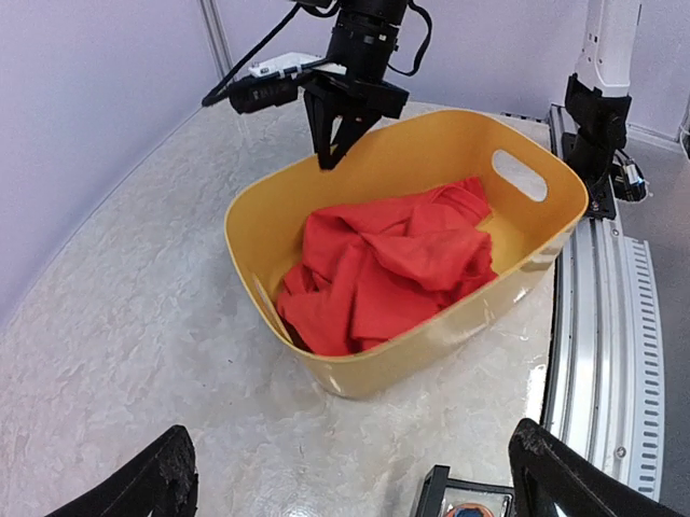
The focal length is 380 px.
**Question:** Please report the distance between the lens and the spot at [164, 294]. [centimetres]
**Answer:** 43 cm

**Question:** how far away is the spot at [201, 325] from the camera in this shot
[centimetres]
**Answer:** 39 cm

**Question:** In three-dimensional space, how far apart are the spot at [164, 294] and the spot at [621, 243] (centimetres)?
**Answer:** 57 cm

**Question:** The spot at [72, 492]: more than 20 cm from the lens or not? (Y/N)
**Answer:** Y

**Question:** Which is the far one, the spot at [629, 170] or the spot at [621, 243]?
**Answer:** the spot at [629, 170]

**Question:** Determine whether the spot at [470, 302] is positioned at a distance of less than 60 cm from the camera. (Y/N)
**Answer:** Y

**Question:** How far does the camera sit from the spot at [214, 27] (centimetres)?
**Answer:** 73 cm

